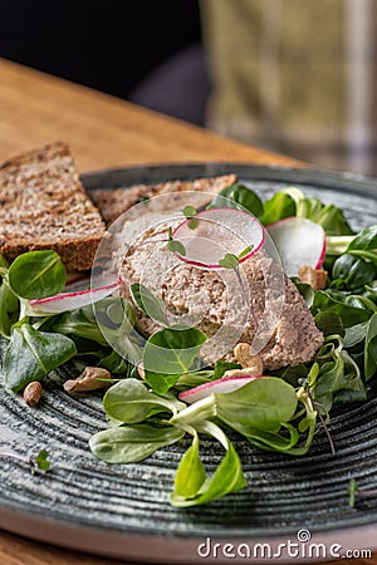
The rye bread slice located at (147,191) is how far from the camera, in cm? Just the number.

79.0

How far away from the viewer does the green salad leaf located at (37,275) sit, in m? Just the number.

0.653

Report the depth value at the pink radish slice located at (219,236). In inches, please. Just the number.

24.5

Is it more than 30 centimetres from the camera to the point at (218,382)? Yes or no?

Yes.

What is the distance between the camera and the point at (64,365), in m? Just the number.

0.643

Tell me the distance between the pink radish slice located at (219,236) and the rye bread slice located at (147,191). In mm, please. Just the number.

173

